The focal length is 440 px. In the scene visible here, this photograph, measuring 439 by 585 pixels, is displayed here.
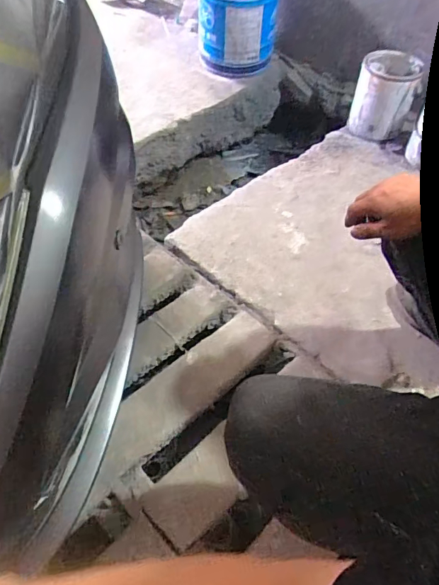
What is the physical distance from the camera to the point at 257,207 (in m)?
1.191

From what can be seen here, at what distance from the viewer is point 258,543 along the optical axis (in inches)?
27.59

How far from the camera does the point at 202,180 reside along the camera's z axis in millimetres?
1590

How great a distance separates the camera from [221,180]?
159.5 cm

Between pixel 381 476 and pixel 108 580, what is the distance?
0.284m

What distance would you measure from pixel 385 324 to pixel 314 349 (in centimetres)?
17.5

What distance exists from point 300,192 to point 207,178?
0.473 meters

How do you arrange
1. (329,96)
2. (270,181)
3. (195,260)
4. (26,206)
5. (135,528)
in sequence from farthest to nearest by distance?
1. (329,96)
2. (270,181)
3. (195,260)
4. (135,528)
5. (26,206)

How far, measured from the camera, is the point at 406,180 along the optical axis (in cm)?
57.2

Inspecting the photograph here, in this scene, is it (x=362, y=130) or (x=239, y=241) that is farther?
(x=362, y=130)

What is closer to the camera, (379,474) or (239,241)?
(379,474)

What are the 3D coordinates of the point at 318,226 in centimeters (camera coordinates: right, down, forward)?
(25.4, -16.9, 114.0)

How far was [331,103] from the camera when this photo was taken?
1645mm

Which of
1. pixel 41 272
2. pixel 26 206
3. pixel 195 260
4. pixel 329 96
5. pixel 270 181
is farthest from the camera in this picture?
pixel 329 96

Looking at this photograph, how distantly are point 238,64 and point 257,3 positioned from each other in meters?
0.204

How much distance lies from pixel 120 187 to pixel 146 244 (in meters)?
0.504

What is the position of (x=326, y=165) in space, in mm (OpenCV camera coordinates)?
(315, -374, 1302)

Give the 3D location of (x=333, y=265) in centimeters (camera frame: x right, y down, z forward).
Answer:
(27.1, -6.3, 105.5)

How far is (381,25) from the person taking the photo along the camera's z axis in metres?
1.442

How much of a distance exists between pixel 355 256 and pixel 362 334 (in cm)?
21.9

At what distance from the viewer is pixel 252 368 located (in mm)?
907

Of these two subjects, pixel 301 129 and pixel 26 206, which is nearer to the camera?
pixel 26 206

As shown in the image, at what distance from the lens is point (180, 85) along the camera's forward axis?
165.8 centimetres
